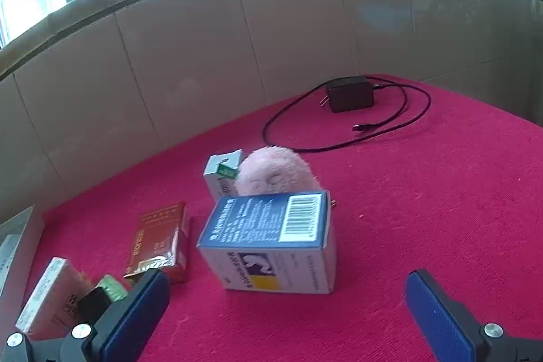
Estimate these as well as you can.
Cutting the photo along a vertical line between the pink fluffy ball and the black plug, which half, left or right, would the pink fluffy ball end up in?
right
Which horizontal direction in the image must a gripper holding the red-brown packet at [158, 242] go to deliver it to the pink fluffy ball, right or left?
right
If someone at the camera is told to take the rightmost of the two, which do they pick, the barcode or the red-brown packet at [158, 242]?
the barcode
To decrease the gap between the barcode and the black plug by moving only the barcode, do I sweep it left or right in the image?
left
